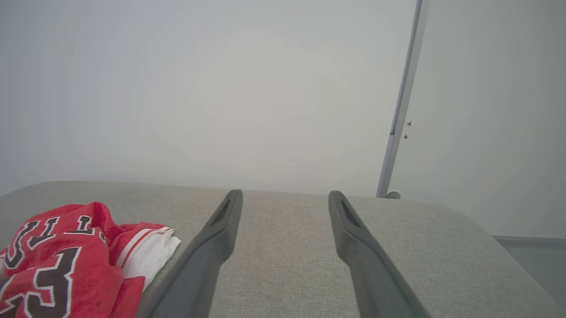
- Between pixel (404, 123) and pixel (387, 47), how far is it in m? Roughly is fine.
- 0.21 m
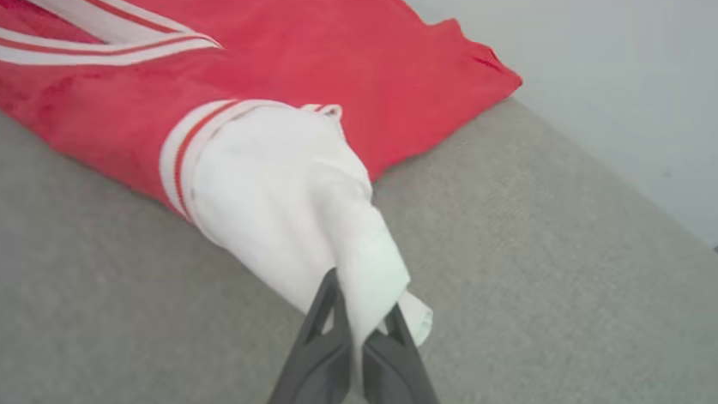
- Between pixel (318, 40) and pixel (493, 201), how far is it in m? Roughly is fine.
- 0.15 m
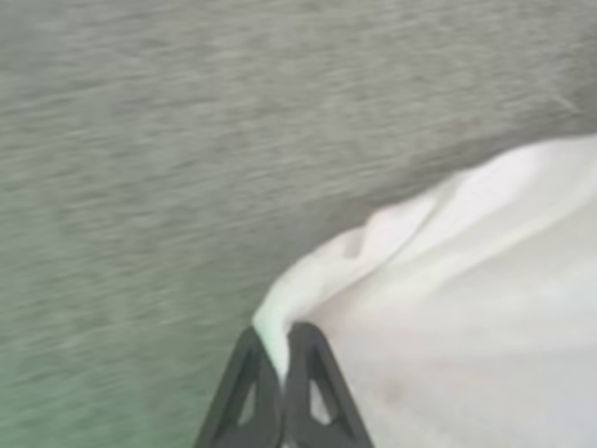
- Between pixel (498, 5) and pixel (86, 286), how far is it in m? Roughly is fine.
- 0.09 m
